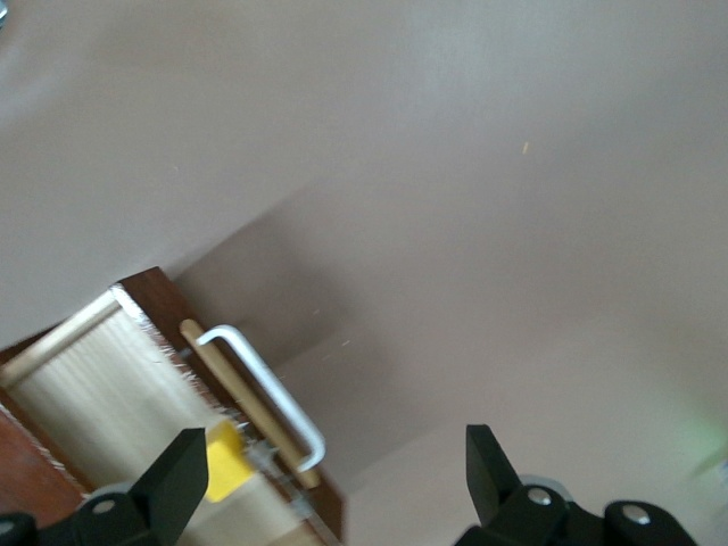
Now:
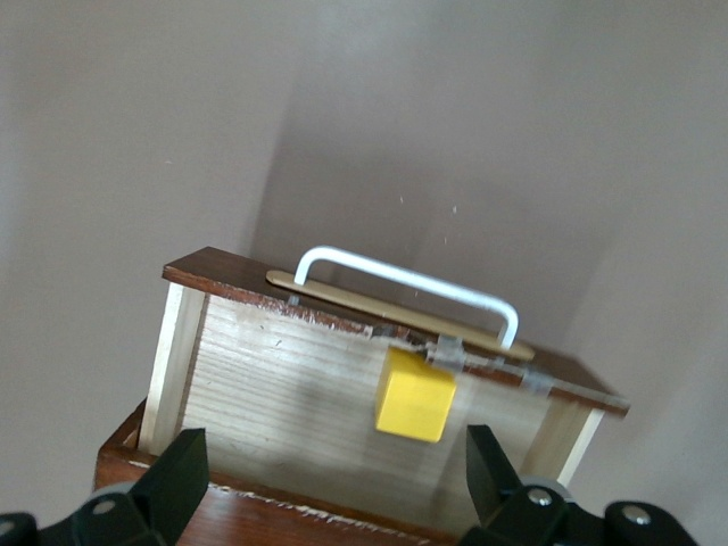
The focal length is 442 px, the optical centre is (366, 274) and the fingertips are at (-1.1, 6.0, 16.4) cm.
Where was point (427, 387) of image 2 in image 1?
[231, 465]
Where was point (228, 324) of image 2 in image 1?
[131, 326]
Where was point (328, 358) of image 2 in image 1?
[182, 395]
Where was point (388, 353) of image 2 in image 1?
[222, 424]
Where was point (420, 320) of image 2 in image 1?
[262, 418]
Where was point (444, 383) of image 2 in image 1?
[243, 470]
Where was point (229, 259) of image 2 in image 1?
[164, 290]
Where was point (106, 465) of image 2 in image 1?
out of view
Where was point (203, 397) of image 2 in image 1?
[72, 361]
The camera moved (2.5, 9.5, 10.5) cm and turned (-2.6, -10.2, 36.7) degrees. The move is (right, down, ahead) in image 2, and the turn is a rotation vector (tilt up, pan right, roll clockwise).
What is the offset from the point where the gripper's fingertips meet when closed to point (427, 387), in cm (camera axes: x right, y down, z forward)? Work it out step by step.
In image 1: (231, 465)
Lens distortion: small
Without the rotation = (231, 465) rotated by (2.6, 10.2, -36.7) degrees = (438, 458)
Disparity in y = 458 - 387 = 71 px
Pixels from centre = 458 - 274 = 184 px
Depth = (focal length * move down - pixels from centre * move ahead) / disparity = (442 * 9.5 - 184 * 10.5) / 71 = (4199 - 1932) / 71 = 2267 / 71 = 31.9 cm
Right of the camera = (x - centre x) * depth / focal length = (427 - 366) * 31.9 / 442 = 4.4 cm
Down from the camera = (y - centre y) * depth / focal length = (387 - 274) * 31.9 / 442 = 8.2 cm
Offset = (right, down, depth) - fingertips = (4.4, 8.2, 31.9) - (-1.1, 6.0, 16.4) = (5.5, 2.2, 15.5) cm
Between the fingers? no
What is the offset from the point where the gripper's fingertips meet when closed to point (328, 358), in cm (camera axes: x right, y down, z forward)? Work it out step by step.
In image 1: (182, 395)
Lens distortion: small
Without the rotation = (182, 395) rotated by (2.6, 10.2, -36.7) degrees = (361, 428)
Disparity in y = 428 - 358 = 70 px
Pixels from centre = 428 - 274 = 154 px
Depth = (focal length * move down - pixels from centre * move ahead) / disparity = (442 * 9.5 - 154 * 10.5) / 70 = (4199 - 1617) / 70 = 2582 / 70 = 36.9 cm
Right of the camera = (x - centre x) * depth / focal length = (328 - 366) * 36.9 / 442 = -3.2 cm
Down from the camera = (y - centre y) * depth / focal length = (358 - 274) * 36.9 / 442 = 7.0 cm
Offset = (right, down, depth) - fingertips = (-3.2, 7.0, 36.9) - (-1.1, 6.0, 16.4) = (-2.1, 1.0, 20.5) cm
Between the fingers? no
